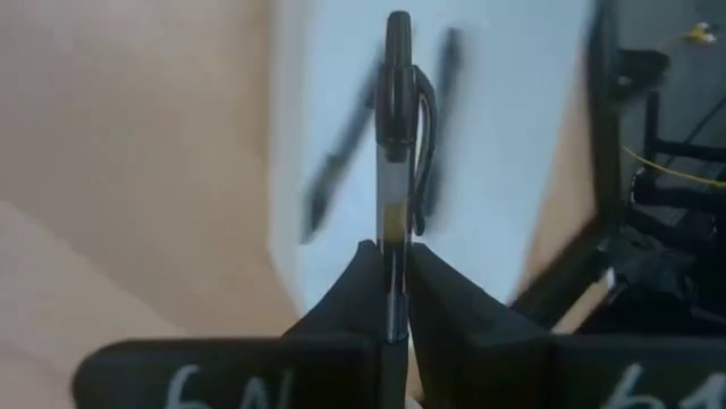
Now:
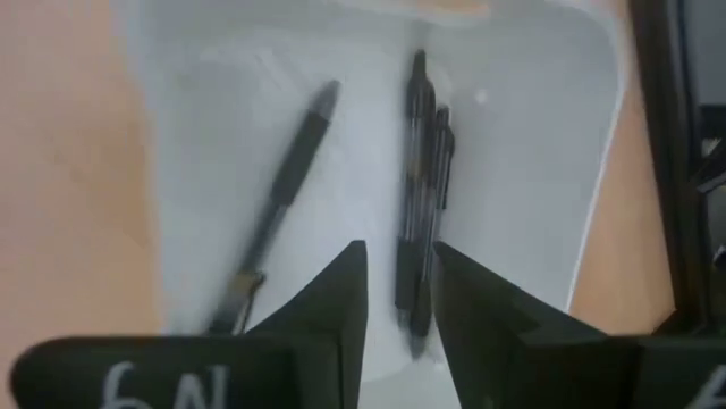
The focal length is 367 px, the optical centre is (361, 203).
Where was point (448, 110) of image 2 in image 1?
[459, 31]
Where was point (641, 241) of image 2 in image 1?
[582, 153]
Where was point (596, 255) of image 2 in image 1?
[551, 162]
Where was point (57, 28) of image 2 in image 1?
out of view
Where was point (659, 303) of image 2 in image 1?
[591, 206]
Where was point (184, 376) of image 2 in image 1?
on the gripper
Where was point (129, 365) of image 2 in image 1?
on the gripper
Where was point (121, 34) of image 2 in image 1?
out of view
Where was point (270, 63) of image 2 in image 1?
out of view
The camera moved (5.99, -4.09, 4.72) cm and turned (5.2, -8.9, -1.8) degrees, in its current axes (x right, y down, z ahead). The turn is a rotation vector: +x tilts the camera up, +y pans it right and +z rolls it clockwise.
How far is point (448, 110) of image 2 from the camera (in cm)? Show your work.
Same point in image 1: (459, 31)
Lens distortion: small
With the camera's turn undone = (459, 31) rotated by (-5.2, 8.9, 1.8) degrees = (523, 66)
Parallax in x = 523 - 448 = 75 px
Pixels from centre = 523 - 361 = 162 px
Depth = (focal length × move right - pixels from centre × move ahead) / parallax = (367 × 5.99 - 162 × 4.72) / 75 = (2198.33 - 764.64) / 75 = 1433.69 / 75 = 19.1 cm
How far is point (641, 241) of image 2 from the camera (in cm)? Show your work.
Same point in image 1: (582, 153)
Lens distortion: small
With the camera's turn undone = (582, 153) rotated by (-5.2, 8.9, 1.8) degrees = (667, 191)
Parallax in y = 191 - 241 = -50 px
Pixels from centre = 191 - 203 = -12 px
Depth = (focal length × move down - pixels from centre × move ahead) / parallax = (367 × (-4.09) - (-12) × 4.72) / (-50) = (-1501.03 - (-56.64)) / (-50) = -1444.39 / (-50) = 28.9 cm
